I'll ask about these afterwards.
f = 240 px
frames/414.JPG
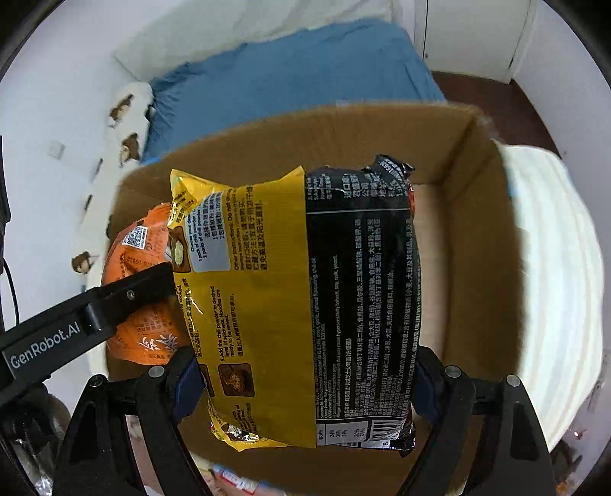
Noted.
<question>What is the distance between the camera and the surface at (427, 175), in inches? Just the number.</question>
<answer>6.7</answer>
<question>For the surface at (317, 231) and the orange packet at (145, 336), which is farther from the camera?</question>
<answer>orange packet at (145, 336)</answer>
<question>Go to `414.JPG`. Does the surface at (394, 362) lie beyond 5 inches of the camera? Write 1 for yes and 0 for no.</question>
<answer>0</answer>
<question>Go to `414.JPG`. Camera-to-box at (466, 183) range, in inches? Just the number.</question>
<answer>5.6</answer>
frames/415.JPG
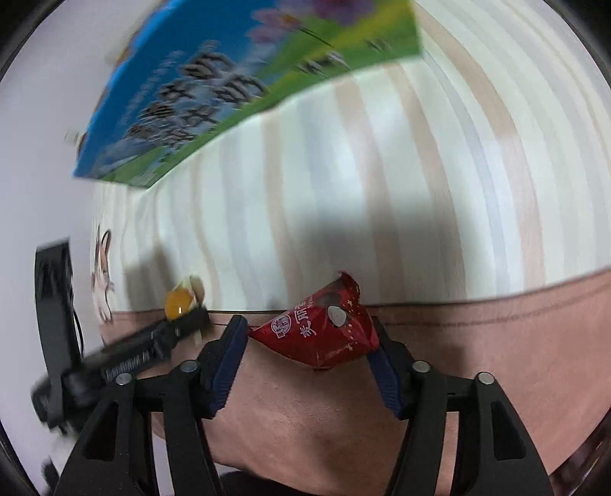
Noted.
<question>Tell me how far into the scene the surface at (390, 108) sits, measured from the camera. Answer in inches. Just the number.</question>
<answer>4.4</answer>
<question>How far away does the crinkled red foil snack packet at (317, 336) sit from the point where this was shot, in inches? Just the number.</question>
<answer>3.5</answer>
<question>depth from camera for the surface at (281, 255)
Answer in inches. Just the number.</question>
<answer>6.1</answer>
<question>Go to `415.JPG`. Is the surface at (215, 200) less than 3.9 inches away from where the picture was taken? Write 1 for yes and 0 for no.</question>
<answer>0</answer>
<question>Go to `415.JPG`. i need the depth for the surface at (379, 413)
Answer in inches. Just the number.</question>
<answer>5.2</answer>
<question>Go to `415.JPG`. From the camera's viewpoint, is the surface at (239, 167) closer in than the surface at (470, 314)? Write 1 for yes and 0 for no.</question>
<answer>0</answer>
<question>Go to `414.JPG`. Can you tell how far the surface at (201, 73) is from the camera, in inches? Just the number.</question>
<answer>32.8</answer>
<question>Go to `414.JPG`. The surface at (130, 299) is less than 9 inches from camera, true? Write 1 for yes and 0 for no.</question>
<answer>1</answer>
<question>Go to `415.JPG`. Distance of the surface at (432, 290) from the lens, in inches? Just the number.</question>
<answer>4.4</answer>
